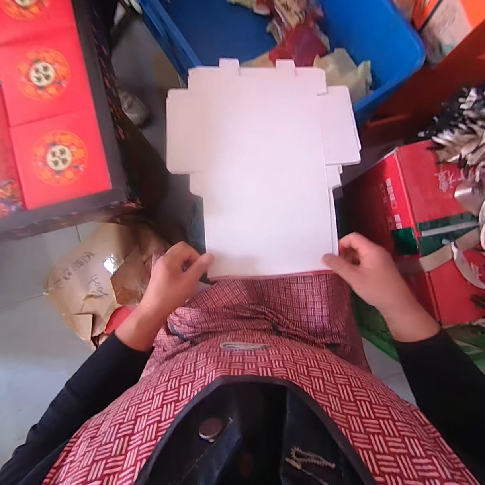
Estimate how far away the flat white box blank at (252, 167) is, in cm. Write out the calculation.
Edge pixels: (277, 61), (277, 275)
Actual size ≈ 34.3 cm
Apparent size = 275 − 61 = 214 px
Focal length ≈ 230 px
Distance from the camera = focal length × actual size / apparent size = 230 × 34.3 / 214 = 36.9 cm
